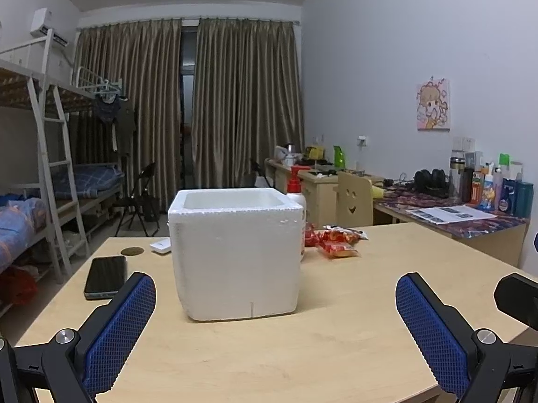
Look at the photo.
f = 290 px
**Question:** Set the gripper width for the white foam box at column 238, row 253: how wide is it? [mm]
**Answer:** about 168 millimeters

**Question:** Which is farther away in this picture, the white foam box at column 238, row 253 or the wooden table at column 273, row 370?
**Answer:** the white foam box

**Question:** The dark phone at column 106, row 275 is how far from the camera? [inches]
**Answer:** about 17.2 inches

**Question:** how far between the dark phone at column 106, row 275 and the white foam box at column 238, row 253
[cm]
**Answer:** about 28.3 centimeters

